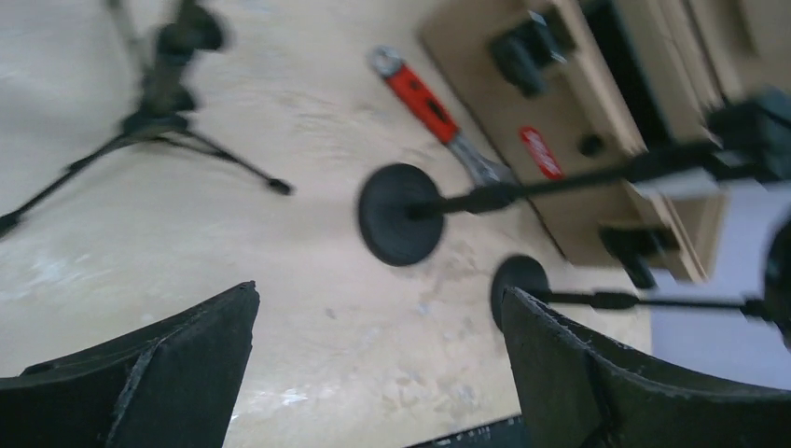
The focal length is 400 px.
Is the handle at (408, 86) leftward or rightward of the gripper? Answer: right
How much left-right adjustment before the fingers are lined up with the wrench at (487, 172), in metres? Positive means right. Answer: 0.12
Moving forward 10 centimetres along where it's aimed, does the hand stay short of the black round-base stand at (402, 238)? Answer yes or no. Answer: Yes.
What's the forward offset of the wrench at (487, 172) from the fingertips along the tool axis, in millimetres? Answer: 305
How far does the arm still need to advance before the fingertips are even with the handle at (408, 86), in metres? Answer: 0.32
